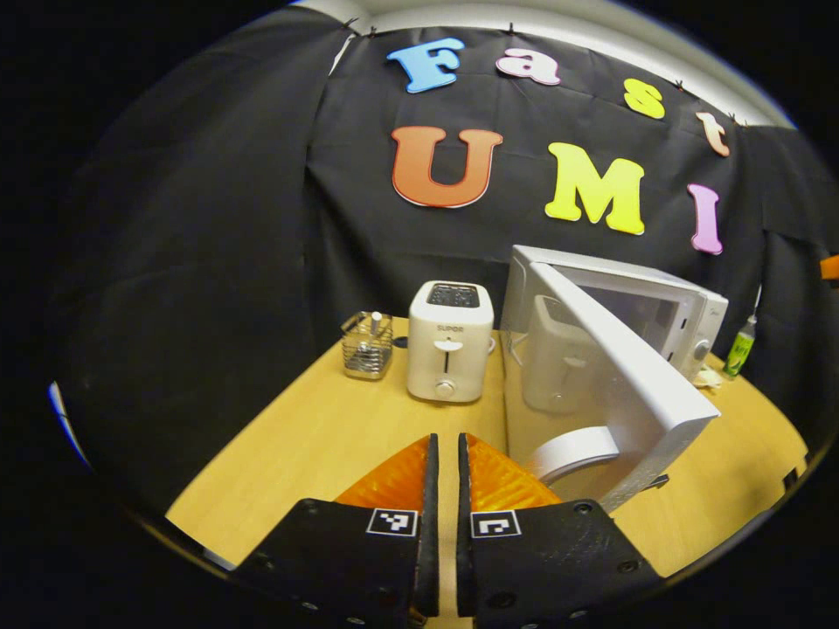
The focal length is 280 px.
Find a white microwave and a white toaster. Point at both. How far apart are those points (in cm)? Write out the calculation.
White microwave: at (608, 326), depth ≈ 14.8 cm
White toaster: at (449, 308), depth ≈ 38.1 cm
Offset in the image plane ≈ 10.4 cm
Depth offset = 38.1 − 14.8 = 23.3 cm
Distance = √(offset in the image plane² + depth offset²) = √(10.4² + 23.3²) = 25.5 cm
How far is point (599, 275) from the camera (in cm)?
36.0
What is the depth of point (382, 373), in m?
0.44
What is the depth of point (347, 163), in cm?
60.3
